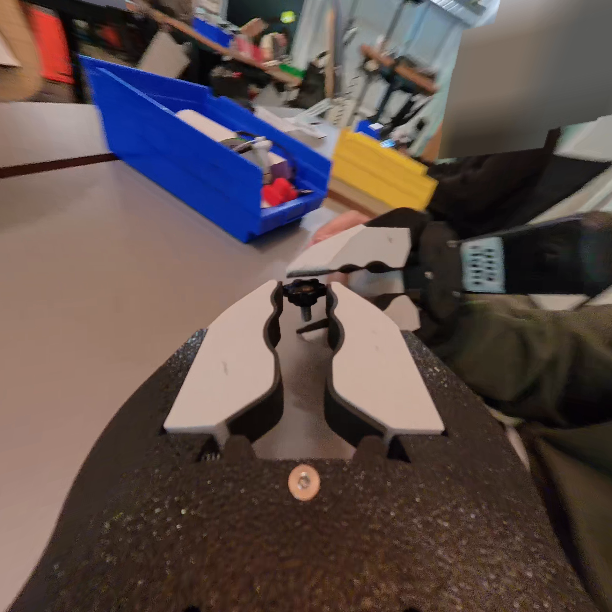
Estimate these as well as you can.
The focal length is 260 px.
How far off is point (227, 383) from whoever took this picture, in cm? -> about 7.3 centimeters
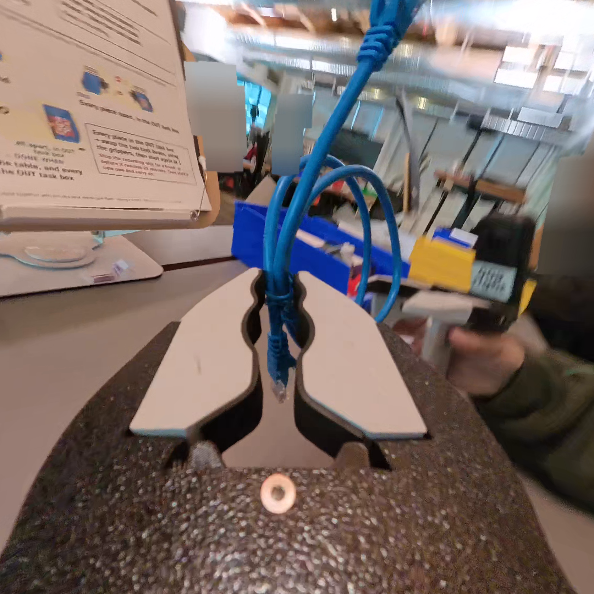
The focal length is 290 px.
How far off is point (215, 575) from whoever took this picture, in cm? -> about 4.0 centimeters
